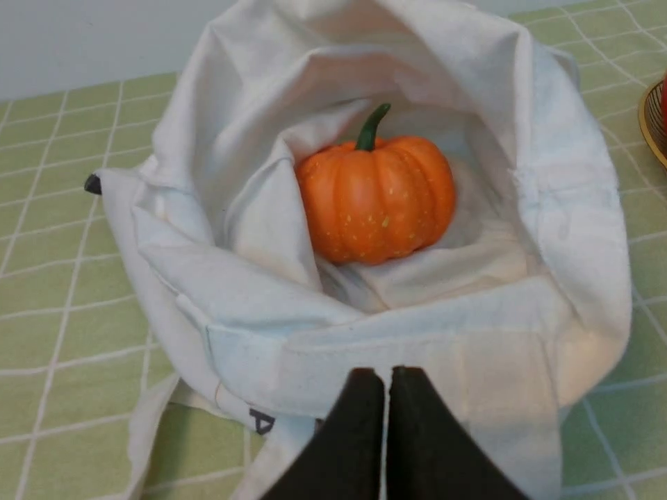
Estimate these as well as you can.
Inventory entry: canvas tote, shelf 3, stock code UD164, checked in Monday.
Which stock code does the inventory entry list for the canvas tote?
Stock code UD164
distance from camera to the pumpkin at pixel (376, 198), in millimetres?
The camera is 283 mm from the pumpkin at pixel (376, 198).
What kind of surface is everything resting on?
Everything rests on a green surface with a grid of pale lines.
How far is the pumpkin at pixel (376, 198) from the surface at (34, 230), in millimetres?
roughly 238 mm
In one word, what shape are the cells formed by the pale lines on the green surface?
Rectangular
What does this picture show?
A small orange pumpkin with a green stem sits inside an open white cloth bag on a green surface with pale grid lines, with dark gripper fingers at the bottom edge.
